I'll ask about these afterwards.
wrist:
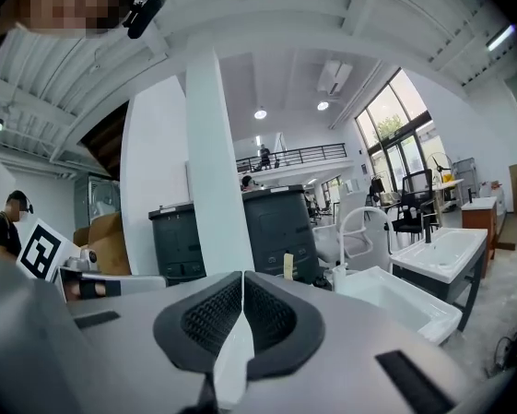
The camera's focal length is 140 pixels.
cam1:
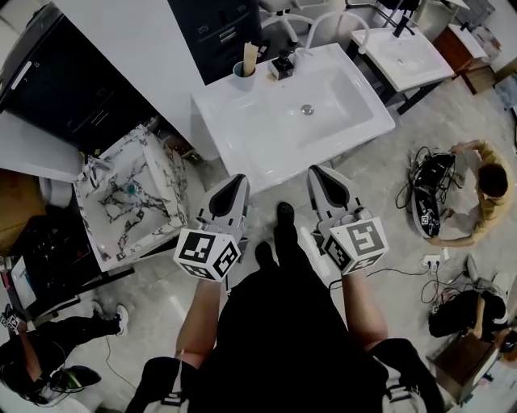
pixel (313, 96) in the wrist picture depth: 4505 mm
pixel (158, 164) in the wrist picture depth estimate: 1364 mm
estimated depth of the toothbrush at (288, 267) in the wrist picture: 519 mm
